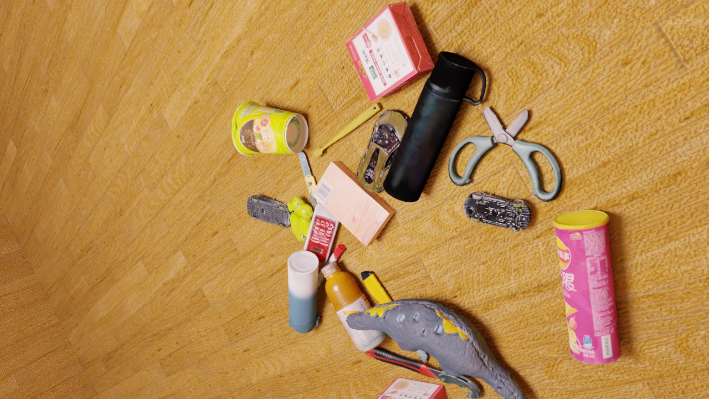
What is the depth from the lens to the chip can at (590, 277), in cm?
72.5
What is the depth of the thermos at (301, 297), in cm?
110.2
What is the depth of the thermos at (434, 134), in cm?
81.1
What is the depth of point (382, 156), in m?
0.88
